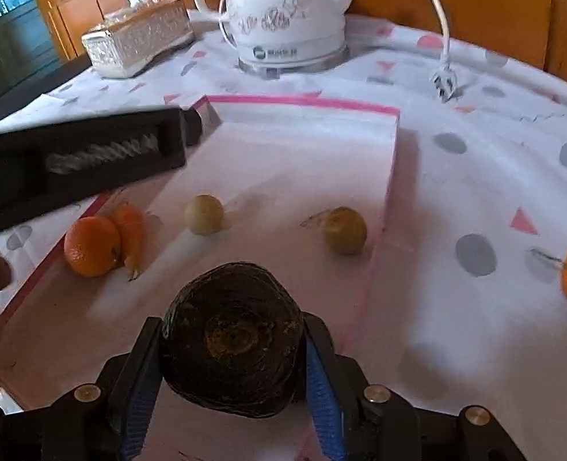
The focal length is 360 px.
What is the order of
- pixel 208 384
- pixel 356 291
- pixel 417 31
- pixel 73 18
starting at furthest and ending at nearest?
pixel 73 18, pixel 417 31, pixel 356 291, pixel 208 384

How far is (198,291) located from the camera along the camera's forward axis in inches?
4.19

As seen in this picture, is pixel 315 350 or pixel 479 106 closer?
pixel 315 350

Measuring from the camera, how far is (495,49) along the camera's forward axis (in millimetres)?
367

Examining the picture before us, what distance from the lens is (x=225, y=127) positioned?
1.073 feet

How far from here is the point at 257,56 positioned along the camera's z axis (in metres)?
0.40

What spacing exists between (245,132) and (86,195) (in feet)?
0.86

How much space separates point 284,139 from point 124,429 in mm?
268

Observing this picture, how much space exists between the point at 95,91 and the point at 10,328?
45.7 cm

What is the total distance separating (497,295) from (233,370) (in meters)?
0.17

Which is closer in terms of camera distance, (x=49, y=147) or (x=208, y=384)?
(x=49, y=147)

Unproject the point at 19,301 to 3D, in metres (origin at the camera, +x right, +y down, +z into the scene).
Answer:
(-0.168, 0.047, 0.179)

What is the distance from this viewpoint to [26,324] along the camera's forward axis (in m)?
0.18

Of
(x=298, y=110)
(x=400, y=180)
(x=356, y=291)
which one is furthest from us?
(x=298, y=110)

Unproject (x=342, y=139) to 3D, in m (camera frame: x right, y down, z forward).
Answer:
(0.051, -0.076, 0.290)

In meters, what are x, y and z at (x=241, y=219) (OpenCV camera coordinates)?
(-0.028, -0.007, 0.238)

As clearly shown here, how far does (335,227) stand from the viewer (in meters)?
0.20

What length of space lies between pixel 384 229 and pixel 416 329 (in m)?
0.07

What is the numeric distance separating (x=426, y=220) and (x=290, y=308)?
15.1 centimetres

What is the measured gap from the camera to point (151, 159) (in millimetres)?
84

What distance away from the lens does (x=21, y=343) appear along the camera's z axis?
17.8 cm

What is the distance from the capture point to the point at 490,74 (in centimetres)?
35.7

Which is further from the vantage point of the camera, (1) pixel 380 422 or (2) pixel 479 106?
(2) pixel 479 106
